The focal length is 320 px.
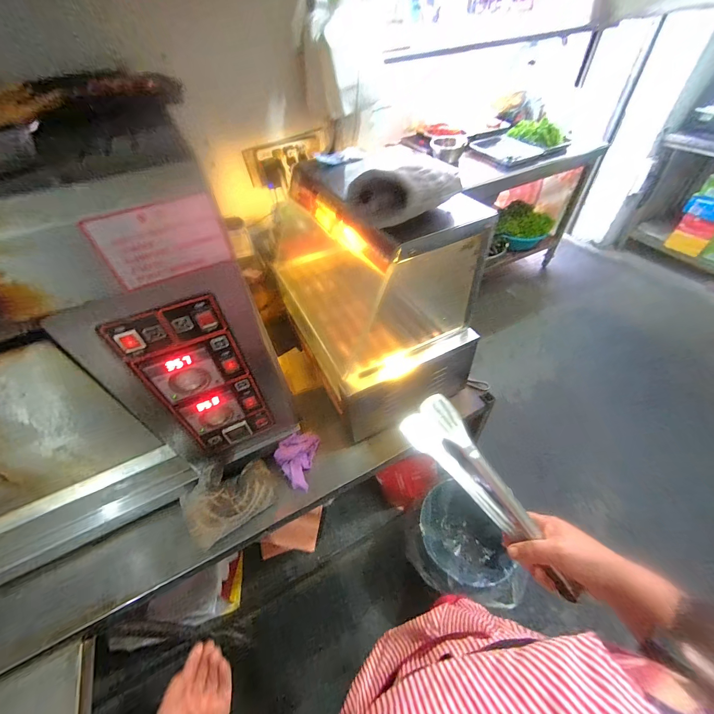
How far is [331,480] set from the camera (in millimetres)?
852

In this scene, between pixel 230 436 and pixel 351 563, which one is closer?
pixel 230 436

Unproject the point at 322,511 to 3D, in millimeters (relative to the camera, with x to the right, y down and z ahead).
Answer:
(-128, 570, 1164)

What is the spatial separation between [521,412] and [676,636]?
1.428 meters

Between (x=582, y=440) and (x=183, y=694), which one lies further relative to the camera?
(x=582, y=440)

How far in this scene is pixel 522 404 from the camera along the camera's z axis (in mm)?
1613

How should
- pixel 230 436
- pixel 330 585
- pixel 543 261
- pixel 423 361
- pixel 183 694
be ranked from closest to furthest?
pixel 183 694 → pixel 230 436 → pixel 423 361 → pixel 330 585 → pixel 543 261

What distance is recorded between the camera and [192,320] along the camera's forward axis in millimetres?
457

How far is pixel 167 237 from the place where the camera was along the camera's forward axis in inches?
14.40

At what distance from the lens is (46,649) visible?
0.587m

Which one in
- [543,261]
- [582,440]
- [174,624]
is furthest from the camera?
[543,261]

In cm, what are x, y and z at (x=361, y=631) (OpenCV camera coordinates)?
(1.6, 97.2, 111.6)

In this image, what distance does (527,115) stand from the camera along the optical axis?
2017mm

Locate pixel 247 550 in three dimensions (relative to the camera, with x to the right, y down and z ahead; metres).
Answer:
(-0.378, 0.665, 1.087)

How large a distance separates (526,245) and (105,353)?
232.1 centimetres

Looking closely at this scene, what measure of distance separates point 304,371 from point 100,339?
1.823 feet

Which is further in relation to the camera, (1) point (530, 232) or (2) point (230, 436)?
(1) point (530, 232)

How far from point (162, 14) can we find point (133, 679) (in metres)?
1.807

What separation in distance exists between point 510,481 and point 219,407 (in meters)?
1.520

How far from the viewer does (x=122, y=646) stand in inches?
33.18

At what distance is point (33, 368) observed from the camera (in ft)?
1.348

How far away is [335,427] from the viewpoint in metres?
0.875

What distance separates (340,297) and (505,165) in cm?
148.2
